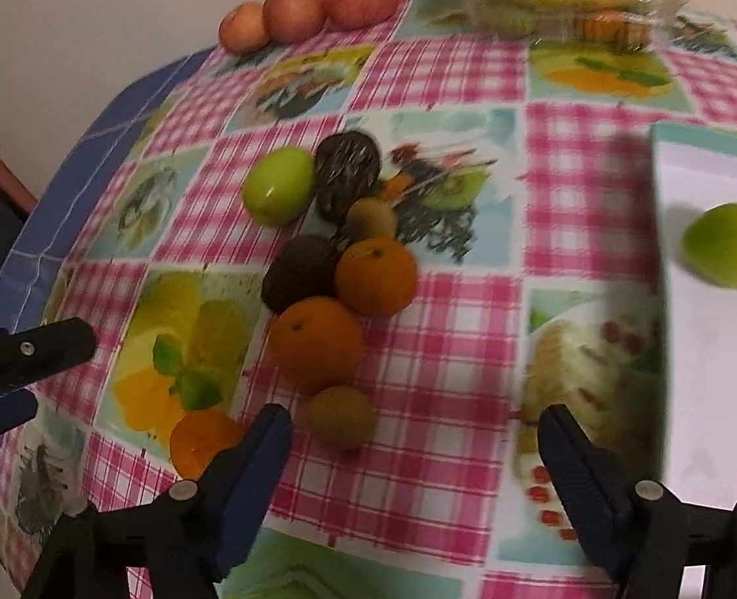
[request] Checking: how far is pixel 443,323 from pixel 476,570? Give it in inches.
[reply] 4.1 in
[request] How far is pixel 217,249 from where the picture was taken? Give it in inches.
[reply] 9.5 in
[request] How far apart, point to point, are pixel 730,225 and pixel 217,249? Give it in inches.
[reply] 10.7 in
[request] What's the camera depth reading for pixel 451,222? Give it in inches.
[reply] 7.6 in
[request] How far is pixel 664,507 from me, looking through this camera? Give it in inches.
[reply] 2.2 in
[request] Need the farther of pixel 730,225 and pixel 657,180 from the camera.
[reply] pixel 657,180
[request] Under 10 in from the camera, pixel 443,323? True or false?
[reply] true
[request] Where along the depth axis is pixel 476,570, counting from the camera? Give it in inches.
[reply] 4.7 in
